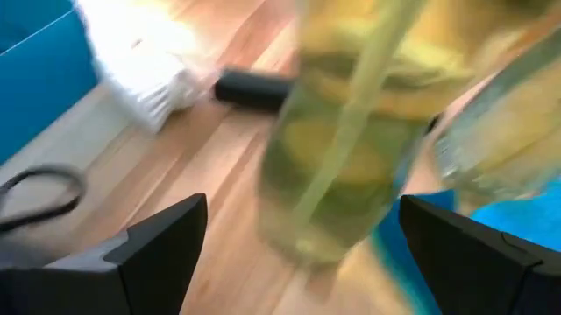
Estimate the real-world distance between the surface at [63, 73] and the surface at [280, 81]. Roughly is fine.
7 inches.

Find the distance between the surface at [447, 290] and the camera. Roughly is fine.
3 inches.

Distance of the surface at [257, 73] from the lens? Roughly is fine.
9 inches.

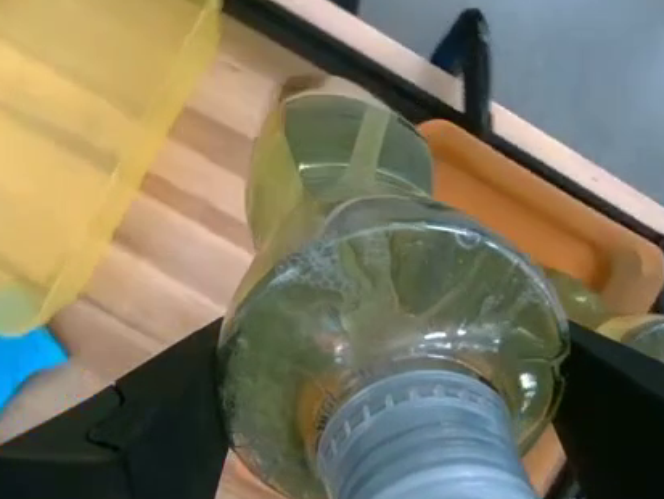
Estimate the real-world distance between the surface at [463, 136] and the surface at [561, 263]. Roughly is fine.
5 inches.

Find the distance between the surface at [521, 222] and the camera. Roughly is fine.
15 inches.

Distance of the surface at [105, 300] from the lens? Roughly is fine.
15 inches.

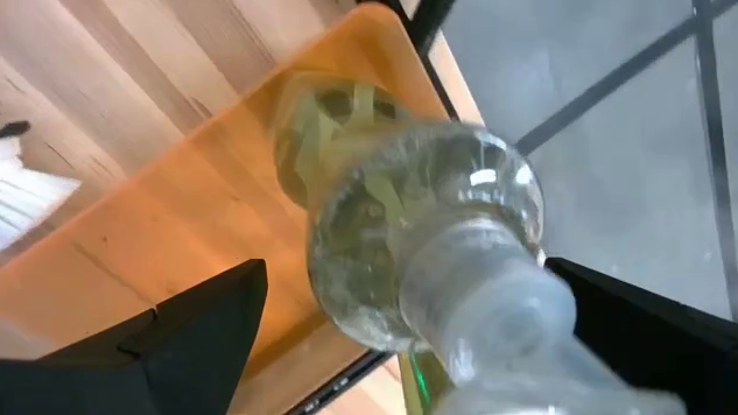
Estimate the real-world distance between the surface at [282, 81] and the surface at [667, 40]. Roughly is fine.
61 inches.

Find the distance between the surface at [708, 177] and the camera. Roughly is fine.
62 inches.

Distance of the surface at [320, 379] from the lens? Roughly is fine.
11 inches.

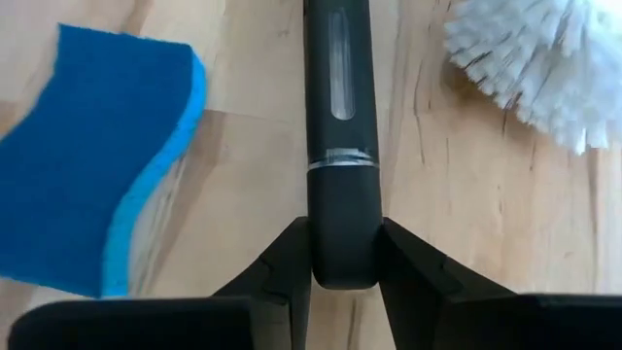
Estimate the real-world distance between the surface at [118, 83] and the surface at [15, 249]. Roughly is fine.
3 inches.

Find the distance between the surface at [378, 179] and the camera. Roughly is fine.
4 inches.

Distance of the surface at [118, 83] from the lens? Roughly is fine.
5 inches.

